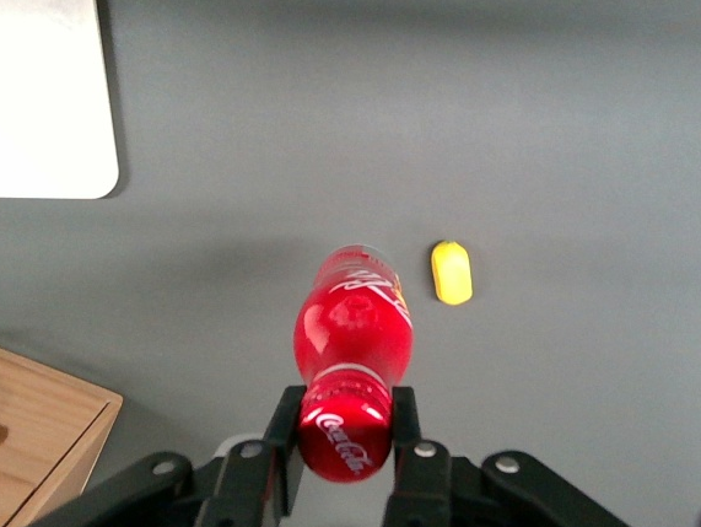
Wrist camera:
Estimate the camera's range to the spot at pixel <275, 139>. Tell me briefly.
Measured from the camera, the spot at pixel <275, 139> is 550 mm away.
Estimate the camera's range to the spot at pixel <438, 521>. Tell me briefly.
Measured from the camera, the spot at pixel <438, 521> is 78 mm away.
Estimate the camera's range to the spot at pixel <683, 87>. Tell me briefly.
Measured from the camera, the spot at pixel <683, 87> is 538 mm away.
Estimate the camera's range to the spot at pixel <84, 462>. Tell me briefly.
Measured from the camera, the spot at pixel <84, 462> is 583 mm away.
